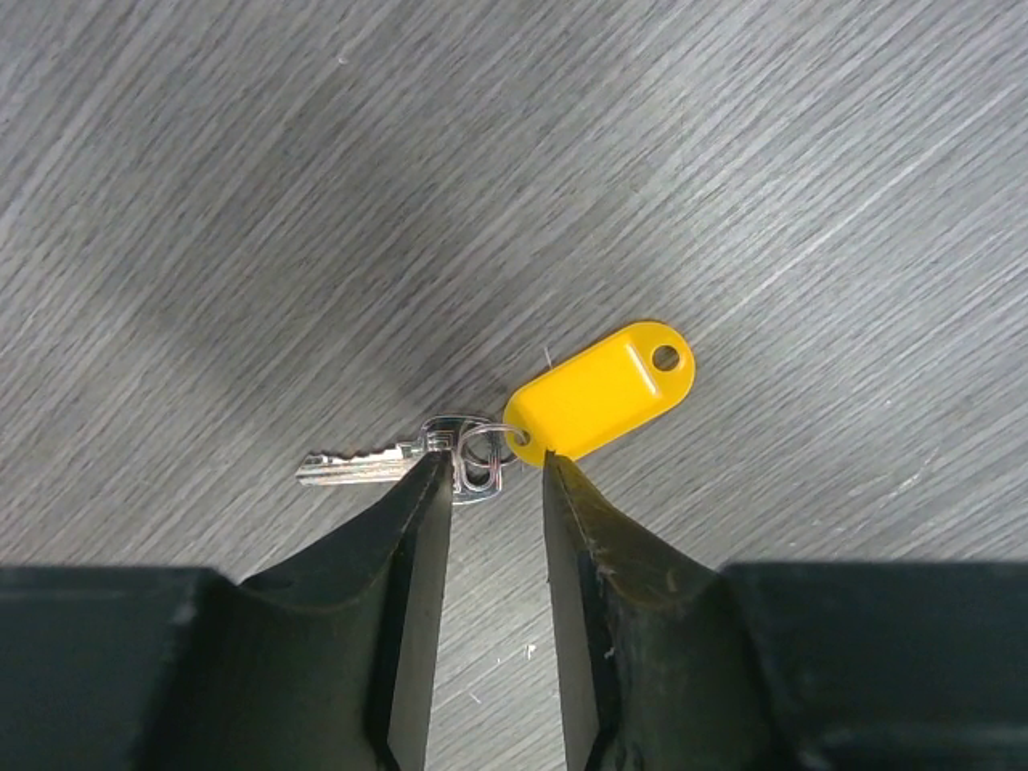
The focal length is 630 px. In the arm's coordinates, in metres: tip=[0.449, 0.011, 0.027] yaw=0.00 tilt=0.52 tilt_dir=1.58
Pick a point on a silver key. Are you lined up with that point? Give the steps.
Silver key: pixel (387, 465)
Spot straight below the gripper: (497, 447)
Error right in the image ≈ -0.028 m
Error up in the image ≈ -0.004 m
Image right, in the arm's axes = (cos(yaw), sin(yaw)) = (cos(0.00), sin(0.00)) = (1.000, 0.000)
Image up, in the arm's axes = (-sin(yaw), cos(yaw)) = (0.000, 1.000)
Move = error right × image right + error up × image up = -0.028 × (1.000, 0.000) + (-0.004) × (0.000, 1.000) = (-0.028, -0.004) m
New position = tip + move = (0.449, 0.011) + (-0.028, -0.004) = (0.421, 0.007) m
Length of the move = √((-0.028)² + (-0.004)²) = 0.028 m
Lined up (within 0.02 m)? 0.028 ≥ 0.02, so no
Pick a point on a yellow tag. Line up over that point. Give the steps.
Yellow tag: pixel (636, 373)
Spot straight below the gripper: (497, 447)
Error right in the image ≈ 0.033 m
Error up in the image ≈ 0.021 m
Image right, in the arm's axes = (cos(yaw), sin(yaw)) = (cos(0.00), sin(0.00)) = (1.000, 0.000)
Image up, in the arm's axes = (-sin(yaw), cos(yaw)) = (0.000, 1.000)
Move = error right × image right + error up × image up = 0.033 × (1.000, 0.000) + 0.021 × (0.000, 1.000) = (0.033, 0.021) m
New position = tip + move = (0.449, 0.011) + (0.033, 0.021) = (0.482, 0.032) m
Length of the move = √(0.033² + 0.021²) = 0.039 m
Lined up before the move (within 0.02 m)? 0.039 ≥ 0.02, so no
